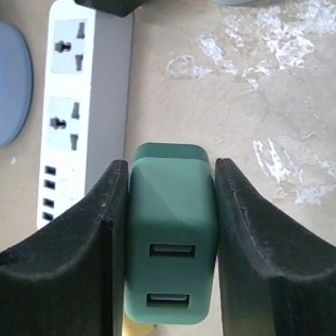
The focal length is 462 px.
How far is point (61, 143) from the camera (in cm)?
29.5
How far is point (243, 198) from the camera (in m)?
0.105
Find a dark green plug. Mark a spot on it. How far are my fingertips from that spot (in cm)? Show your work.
Where the fingertips would meet: at (174, 166), depth ≈ 15.0 cm
Dark green plug: at (171, 228), depth ≈ 11.8 cm
Forward = object depth - fingertip depth = 11.8 - 15.0 = -3.2 cm
Right of the fingertips ≈ 0.0 cm
Down from the fingertips ≈ 1.2 cm
Straight-line distance = sqrt(forward^2 + right^2 + down^2) = sqrt((-3.2)^2 + 0.0^2 + 1.2^2) = 3.4 cm
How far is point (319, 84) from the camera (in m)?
0.219
